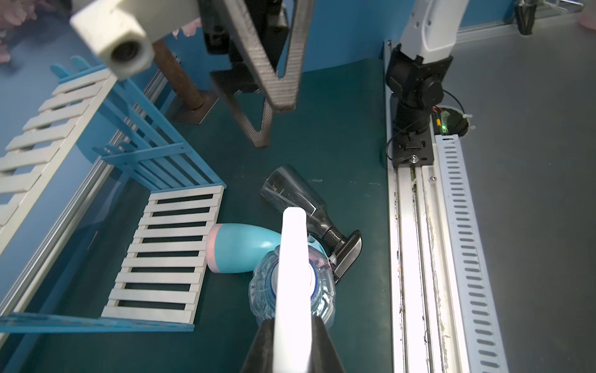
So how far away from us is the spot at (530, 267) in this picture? 28.8 centimetres.
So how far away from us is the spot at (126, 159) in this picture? 43.1 centimetres.
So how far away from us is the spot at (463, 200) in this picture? 34.5 centimetres.
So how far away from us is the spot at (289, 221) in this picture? 10.1 centimetres.
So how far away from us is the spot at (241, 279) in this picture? 38.0 centimetres.
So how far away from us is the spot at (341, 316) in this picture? 31.8 centimetres.
